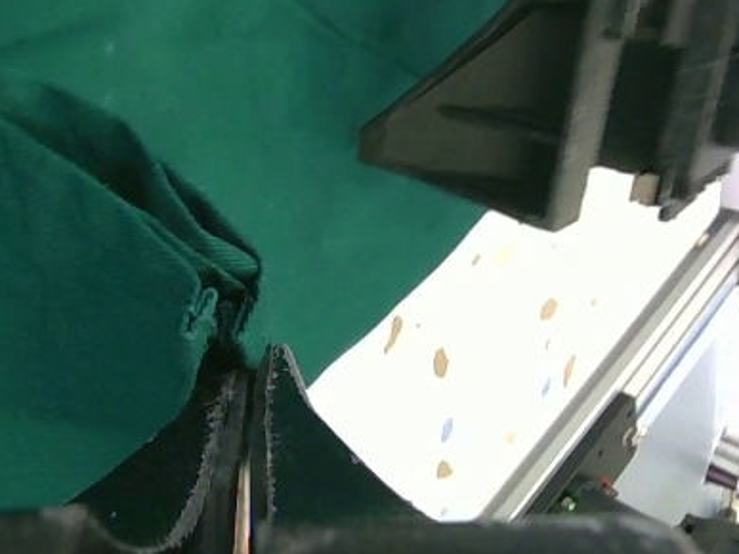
Find the depth of point column 591, row 249. Roughly is fine. -> Roughly 18 inches
For point column 738, row 272 and point column 568, row 363, how much farther from the camera is the first? Roughly is fine. -> Roughly 7 inches
Range to point column 329, row 69? Roughly is fine. -> Roughly 10 inches
What distance separates point column 329, row 69 from point column 449, row 142? Roughly is fine. -> Roughly 2 inches
Answer this for the image: point column 449, row 142 closer to the camera than point column 195, row 285? -> Nope
Find the distance between point column 209, row 190 and the camera. Roughly is fine. -> Roughly 8 inches
Length of the straight line joining point column 209, row 190 and point column 738, row 272? Roughly is fine. -> Roughly 23 inches
From point column 195, row 285, how far is point column 591, row 249? Roughly is fine. -> Roughly 14 inches
